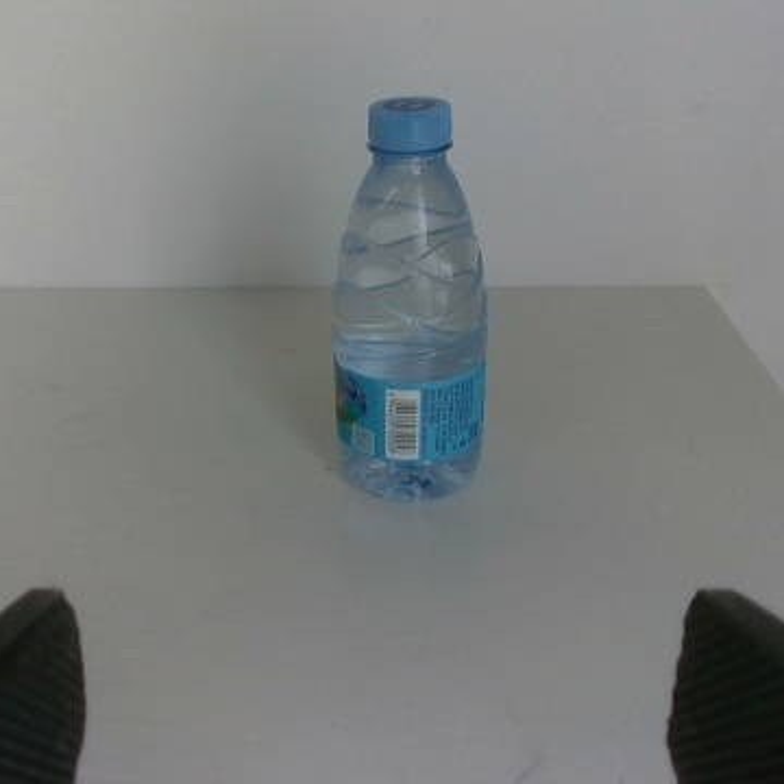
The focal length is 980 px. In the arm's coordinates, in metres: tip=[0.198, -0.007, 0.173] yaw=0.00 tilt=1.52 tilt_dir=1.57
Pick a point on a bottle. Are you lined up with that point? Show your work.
Bottle: at (410, 290)
Where the gripper would land if lowered straight down: below the picture
Error right in the picture ≈ 0.022 m
Error up in the picture ≈ 0.257 m
Picture right, in the arm's axes = (cos(yaw), sin(yaw)) = (cos(0.00), sin(0.00)) = (1.000, 0.000)
Picture up, in the arm's axes = (-sin(yaw), cos(yaw)) = (0.000, 1.000)
Move = error right × picture right + error up × picture up = 0.022 × (1.000, 0.000) + 0.257 × (0.000, 1.000) = (0.022, 0.257) m
New position = tip + move = (0.198, -0.007) + (0.022, 0.257) = (0.220, 0.250) m
Distance to move = √(0.022² + 0.257²) = 0.258 m
Lined up (within 0.02 m)? 0.258 ≥ 0.02, so no
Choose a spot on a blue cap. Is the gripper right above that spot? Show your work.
Blue cap: at (410, 120)
Where the gripper would land if lowered straight down: below the picture
Error right in the picture ≈ 0.024 m
Error up in the picture ≈ 0.262 m
Picture right, in the arm's axes = (cos(yaw), sin(yaw)) = (cos(0.00), sin(0.00)) = (1.000, 0.000)
Picture up, in the arm's axes = (-sin(yaw), cos(yaw)) = (0.000, 1.000)
Move = error right × picture right + error up × picture up = 0.024 × (1.000, 0.000) + 0.262 × (0.000, 1.000) = (0.024, 0.262) m
New position = tip + move = (0.198, -0.007) + (0.024, 0.262) = (0.222, 0.255) m
Distance to move = √(0.024² + 0.262²) = 0.263 m
Lined up (within 0.02 m)? 0.263 ≥ 0.02, so no
